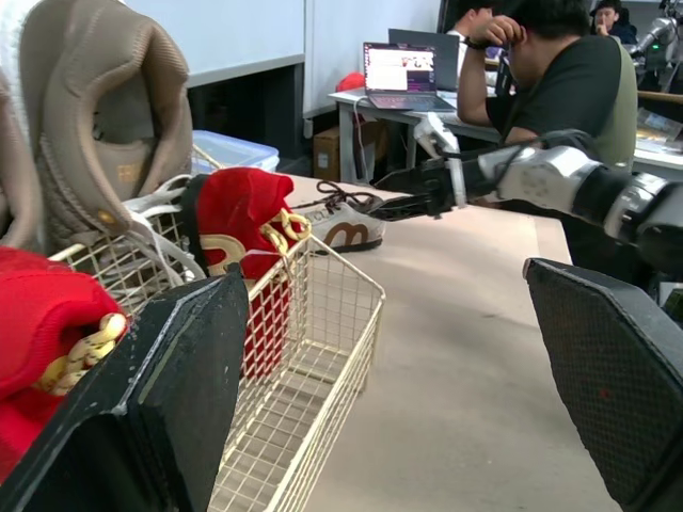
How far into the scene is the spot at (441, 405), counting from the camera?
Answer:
0.360 meters.
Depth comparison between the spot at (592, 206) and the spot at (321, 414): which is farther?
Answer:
The spot at (592, 206).
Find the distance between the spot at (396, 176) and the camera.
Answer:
0.482 meters.
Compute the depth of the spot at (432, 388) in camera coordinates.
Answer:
0.376 meters.
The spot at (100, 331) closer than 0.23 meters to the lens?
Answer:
Yes.
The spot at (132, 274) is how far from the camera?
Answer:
0.248 meters.
